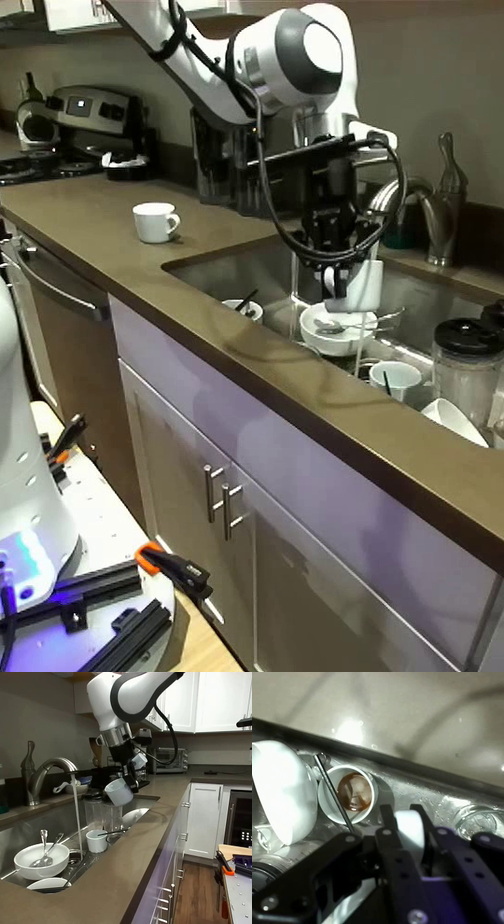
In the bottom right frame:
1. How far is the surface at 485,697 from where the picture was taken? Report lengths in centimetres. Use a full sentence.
Looking through the camera, the surface at 485,697 is about 22.3 centimetres away.
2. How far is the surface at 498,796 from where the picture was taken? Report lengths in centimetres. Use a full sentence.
Looking through the camera, the surface at 498,796 is about 38.7 centimetres away.
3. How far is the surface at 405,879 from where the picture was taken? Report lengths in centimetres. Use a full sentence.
Looking through the camera, the surface at 405,879 is about 8.7 centimetres away.
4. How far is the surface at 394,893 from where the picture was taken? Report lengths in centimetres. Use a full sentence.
Looking through the camera, the surface at 394,893 is about 8.0 centimetres away.
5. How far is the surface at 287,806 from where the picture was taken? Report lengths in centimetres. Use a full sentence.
Looking through the camera, the surface at 287,806 is about 32.4 centimetres away.
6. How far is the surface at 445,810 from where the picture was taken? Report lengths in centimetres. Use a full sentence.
Looking through the camera, the surface at 445,810 is about 41.5 centimetres away.
